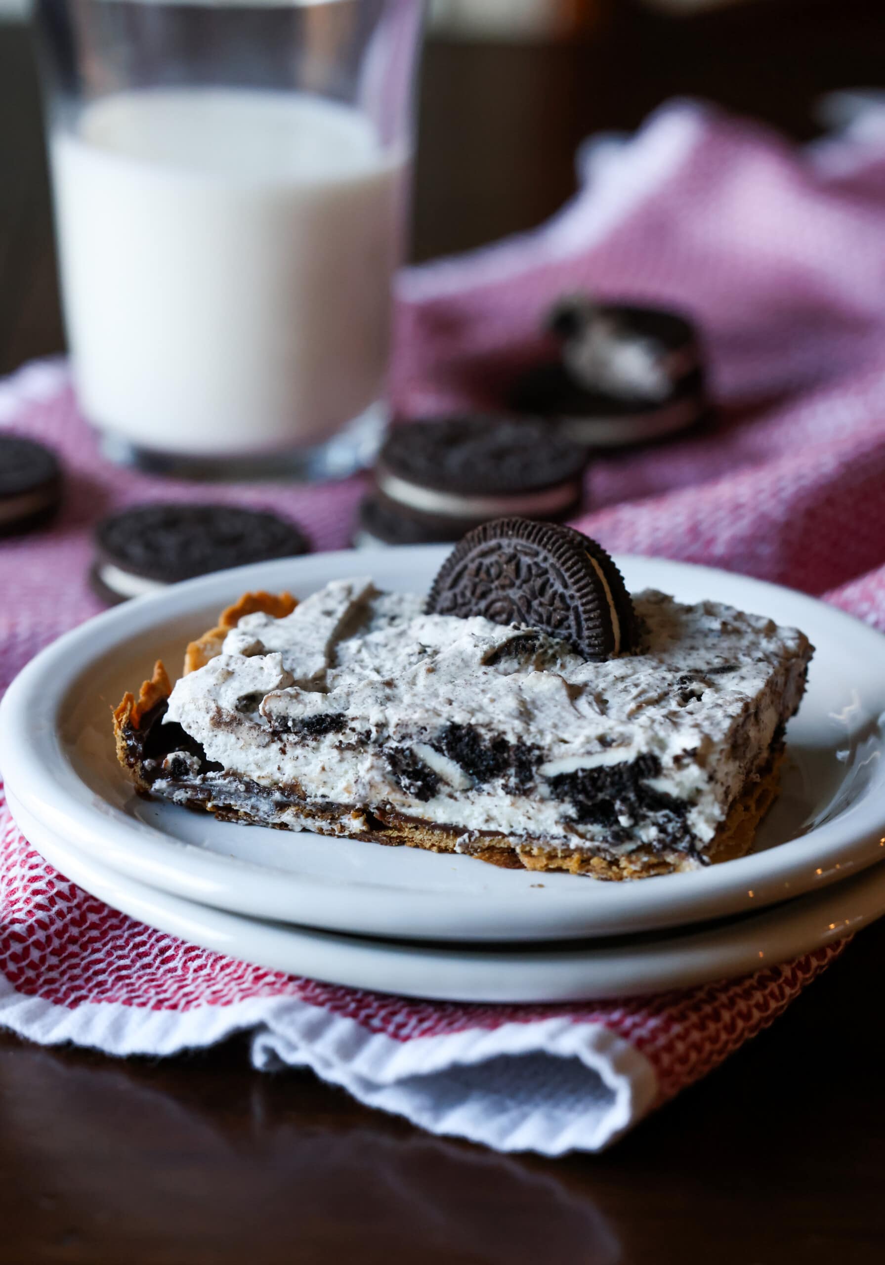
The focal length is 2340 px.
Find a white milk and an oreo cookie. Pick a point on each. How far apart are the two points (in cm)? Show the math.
White milk: at (225, 266), depth ≈ 55.0 cm
Oreo cookie: at (468, 478), depth ≈ 52.3 cm
Difference in the image plane ≈ 7.7 cm
Depth difference = 55.0 - 52.3 = 2.7 cm
Straight-line distance = √(difference in the image plane² + depth difference²) = √(7.7² + 2.7²) = 8.2 cm
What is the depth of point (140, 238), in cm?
54.9
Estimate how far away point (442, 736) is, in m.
0.380
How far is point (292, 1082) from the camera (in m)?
0.351
